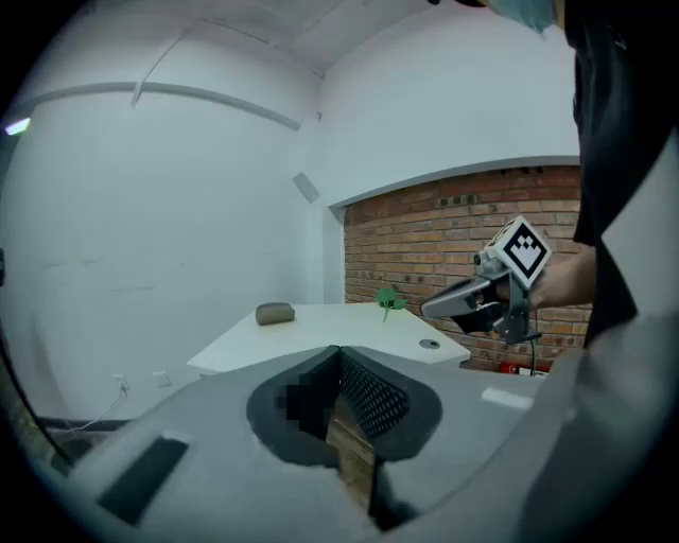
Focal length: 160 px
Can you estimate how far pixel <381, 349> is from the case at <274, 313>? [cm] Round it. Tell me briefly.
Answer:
Close to 44 cm.
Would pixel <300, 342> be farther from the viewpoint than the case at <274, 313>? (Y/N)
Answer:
N.
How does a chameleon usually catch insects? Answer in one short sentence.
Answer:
It shoots out its long, sticky tongue to grab them.
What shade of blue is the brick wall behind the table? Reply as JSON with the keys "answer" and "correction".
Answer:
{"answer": null, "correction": "The brick wall isn't blue; it is reddish-brown."}
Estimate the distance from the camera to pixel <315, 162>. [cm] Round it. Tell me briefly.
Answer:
Maybe 105 cm.
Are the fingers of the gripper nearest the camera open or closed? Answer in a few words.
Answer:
Closed, with the tips together
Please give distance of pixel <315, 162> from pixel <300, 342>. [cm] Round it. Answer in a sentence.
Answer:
It's about 118 cm.
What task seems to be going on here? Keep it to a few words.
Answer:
Handling tabletop items with hand-held grippers
